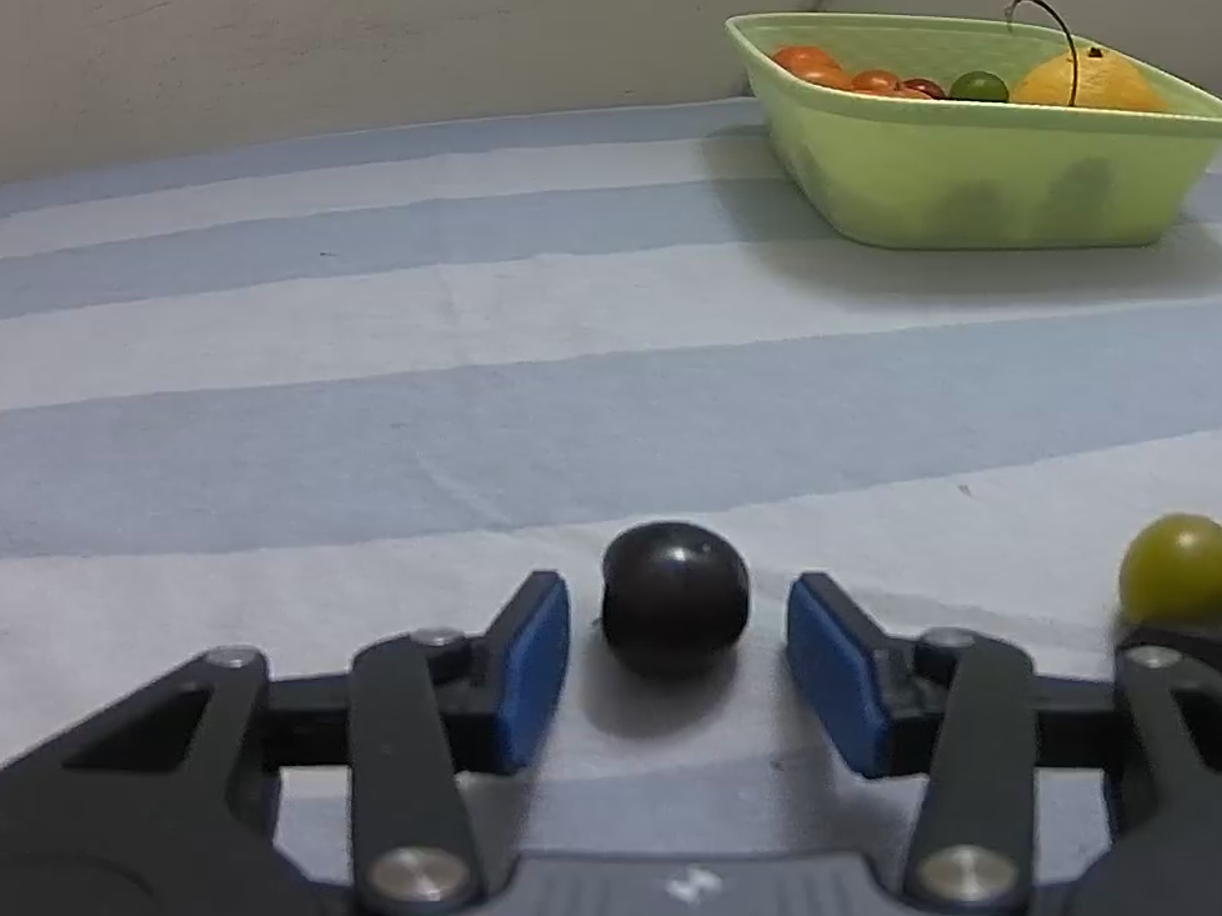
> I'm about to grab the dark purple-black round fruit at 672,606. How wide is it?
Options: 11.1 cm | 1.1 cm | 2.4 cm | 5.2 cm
2.4 cm
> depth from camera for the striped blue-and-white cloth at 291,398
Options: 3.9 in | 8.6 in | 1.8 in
8.6 in
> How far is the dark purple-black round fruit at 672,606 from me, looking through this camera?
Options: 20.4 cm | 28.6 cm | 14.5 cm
14.5 cm
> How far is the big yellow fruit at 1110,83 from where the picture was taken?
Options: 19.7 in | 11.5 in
11.5 in
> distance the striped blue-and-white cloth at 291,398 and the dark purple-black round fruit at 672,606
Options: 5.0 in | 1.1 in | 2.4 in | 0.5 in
5.0 in
